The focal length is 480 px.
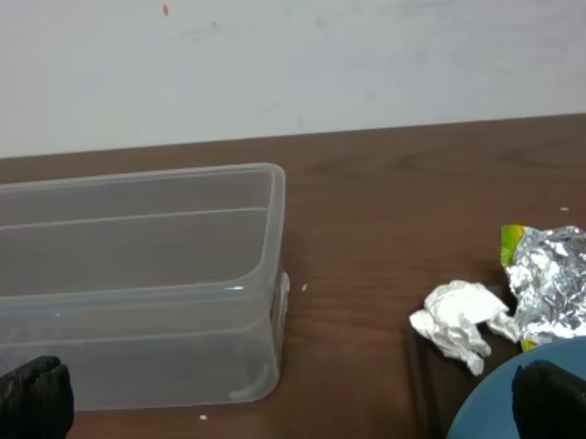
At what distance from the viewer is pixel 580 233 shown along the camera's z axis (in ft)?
0.969

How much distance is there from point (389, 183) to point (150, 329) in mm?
309

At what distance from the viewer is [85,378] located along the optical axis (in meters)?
0.278

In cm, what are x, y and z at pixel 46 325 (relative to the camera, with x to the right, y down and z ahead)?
(-13.0, 5.6, 25.3)

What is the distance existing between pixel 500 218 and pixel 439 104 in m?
0.215

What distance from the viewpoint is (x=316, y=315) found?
13.61 inches

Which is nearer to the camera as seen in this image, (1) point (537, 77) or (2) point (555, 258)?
(2) point (555, 258)

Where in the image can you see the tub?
(51, 291)

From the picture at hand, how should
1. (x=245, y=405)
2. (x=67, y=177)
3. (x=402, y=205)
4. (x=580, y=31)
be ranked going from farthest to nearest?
(x=67, y=177), (x=580, y=31), (x=402, y=205), (x=245, y=405)

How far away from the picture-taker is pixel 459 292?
301 mm

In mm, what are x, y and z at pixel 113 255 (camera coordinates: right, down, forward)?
(-139, 28, 371)

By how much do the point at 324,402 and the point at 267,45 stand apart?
0.419 meters

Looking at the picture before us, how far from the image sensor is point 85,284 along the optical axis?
0.386 m

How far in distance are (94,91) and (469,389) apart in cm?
55.3

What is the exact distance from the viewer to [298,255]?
407mm

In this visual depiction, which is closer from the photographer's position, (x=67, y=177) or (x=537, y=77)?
(x=537, y=77)

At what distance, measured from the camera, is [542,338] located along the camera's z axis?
0.914ft

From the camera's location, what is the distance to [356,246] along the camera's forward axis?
16.03 inches
